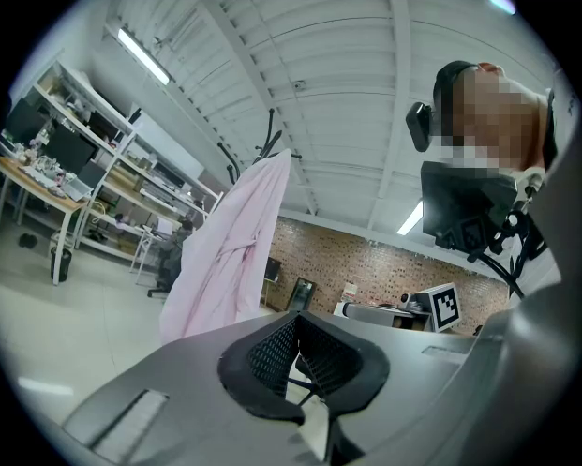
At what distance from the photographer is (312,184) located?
113.18 inches

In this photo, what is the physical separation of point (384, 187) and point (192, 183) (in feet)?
11.130

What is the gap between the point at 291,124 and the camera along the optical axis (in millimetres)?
1703

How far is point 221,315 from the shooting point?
0.938ft

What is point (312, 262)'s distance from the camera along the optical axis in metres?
3.359

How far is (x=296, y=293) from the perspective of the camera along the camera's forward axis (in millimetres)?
3109

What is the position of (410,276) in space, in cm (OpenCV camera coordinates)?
(265.5, 94.7, 248.9)

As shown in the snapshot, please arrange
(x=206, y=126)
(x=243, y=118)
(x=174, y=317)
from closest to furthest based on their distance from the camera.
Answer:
(x=174, y=317) < (x=243, y=118) < (x=206, y=126)

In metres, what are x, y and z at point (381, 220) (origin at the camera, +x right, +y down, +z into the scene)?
(2.088, -0.289, 2.920)

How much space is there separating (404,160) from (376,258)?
7.121 feet

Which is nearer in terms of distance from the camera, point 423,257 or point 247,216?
point 247,216

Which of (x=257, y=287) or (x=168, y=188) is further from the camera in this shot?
(x=168, y=188)

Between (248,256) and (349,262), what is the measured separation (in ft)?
10.326

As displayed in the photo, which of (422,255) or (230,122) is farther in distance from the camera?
(422,255)

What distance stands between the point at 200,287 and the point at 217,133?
3.196 meters

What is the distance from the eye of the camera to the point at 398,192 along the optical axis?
1987 millimetres

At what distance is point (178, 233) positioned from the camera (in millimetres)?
1608

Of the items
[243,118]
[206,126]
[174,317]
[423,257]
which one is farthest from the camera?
[423,257]

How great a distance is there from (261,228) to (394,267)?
341.6 centimetres

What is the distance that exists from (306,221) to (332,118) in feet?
8.730

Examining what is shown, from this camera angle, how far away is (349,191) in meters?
2.582

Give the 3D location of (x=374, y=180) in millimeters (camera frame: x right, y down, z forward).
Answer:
(1358, -866, 2041)

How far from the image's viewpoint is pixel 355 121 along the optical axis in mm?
1317
